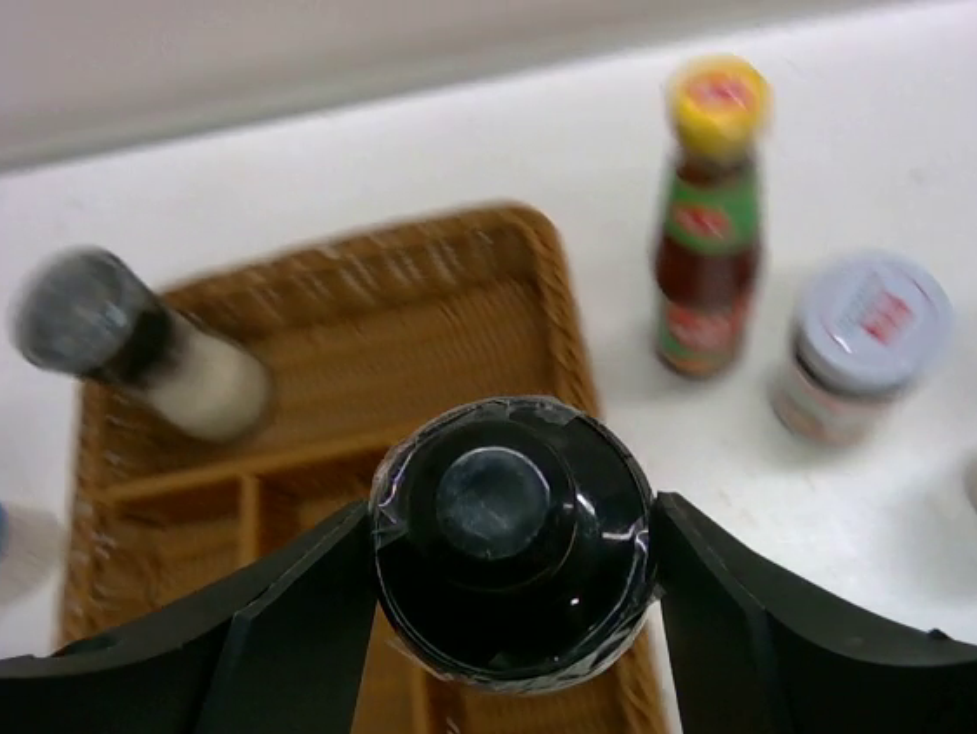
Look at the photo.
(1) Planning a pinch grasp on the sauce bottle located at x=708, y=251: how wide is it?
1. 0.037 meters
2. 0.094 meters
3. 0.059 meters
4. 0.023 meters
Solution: 1
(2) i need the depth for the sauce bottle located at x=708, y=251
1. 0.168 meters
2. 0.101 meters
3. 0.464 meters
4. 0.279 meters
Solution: 4
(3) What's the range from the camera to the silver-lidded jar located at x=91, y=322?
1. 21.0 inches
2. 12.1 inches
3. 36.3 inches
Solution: 2
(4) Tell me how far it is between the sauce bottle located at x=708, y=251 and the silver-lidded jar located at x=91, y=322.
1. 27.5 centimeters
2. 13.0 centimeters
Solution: 1
